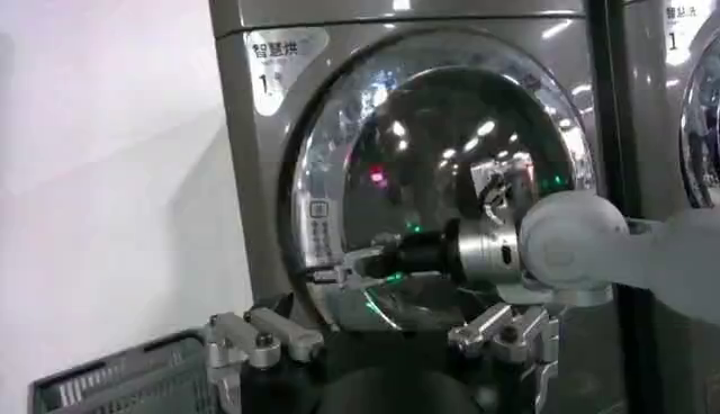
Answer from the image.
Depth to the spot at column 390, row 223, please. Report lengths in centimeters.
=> 60.0 cm
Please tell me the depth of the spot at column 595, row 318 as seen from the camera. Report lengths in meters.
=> 0.735 m
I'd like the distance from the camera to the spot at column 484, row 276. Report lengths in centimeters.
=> 38.1 cm
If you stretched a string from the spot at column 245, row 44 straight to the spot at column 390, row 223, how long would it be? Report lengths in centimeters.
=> 34.8 cm
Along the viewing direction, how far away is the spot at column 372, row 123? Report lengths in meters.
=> 0.575 m
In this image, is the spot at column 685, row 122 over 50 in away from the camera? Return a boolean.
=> False
